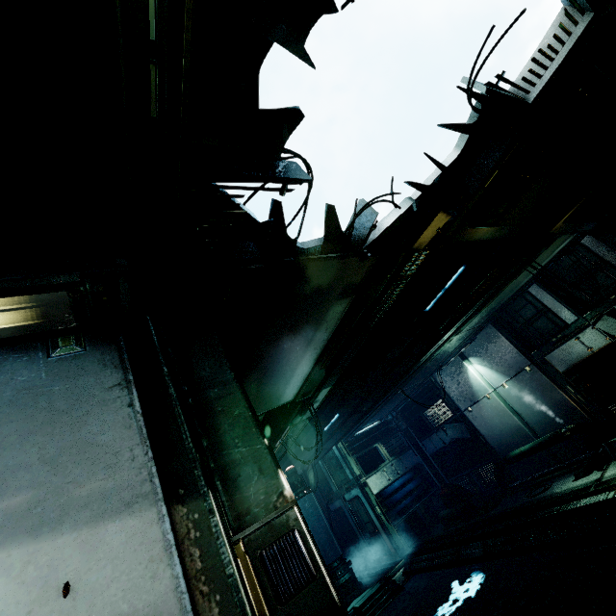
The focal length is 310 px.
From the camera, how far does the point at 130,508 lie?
116 centimetres

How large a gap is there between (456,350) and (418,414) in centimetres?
446

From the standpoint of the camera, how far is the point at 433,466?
1330cm

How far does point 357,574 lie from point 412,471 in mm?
4888

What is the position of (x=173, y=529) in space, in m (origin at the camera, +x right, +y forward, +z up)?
(-0.50, 1.15, -0.83)

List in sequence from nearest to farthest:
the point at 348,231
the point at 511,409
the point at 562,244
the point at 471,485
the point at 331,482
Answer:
the point at 348,231 < the point at 562,244 < the point at 511,409 < the point at 471,485 < the point at 331,482

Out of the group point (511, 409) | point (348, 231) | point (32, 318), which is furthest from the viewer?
point (511, 409)

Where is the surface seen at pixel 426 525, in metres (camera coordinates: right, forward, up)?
(4.67, 12.09, -8.52)

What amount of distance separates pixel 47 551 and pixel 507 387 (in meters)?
12.3

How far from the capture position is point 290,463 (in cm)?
1370

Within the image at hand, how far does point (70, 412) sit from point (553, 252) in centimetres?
984

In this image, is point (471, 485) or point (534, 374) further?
point (471, 485)

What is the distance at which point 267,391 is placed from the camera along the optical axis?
4898mm

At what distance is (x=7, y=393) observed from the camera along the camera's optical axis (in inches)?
50.4

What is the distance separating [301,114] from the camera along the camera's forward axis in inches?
82.1

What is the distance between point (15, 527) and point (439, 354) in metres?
10.6

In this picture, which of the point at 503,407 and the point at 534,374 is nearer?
the point at 534,374

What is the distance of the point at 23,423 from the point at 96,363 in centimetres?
34

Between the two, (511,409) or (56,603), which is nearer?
(56,603)

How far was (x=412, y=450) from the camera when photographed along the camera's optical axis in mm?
14039

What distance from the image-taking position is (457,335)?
30.6 feet

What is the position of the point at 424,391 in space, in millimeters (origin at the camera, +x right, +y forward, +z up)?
(5061, 13328, -3603)

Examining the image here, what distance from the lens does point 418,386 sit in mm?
12773
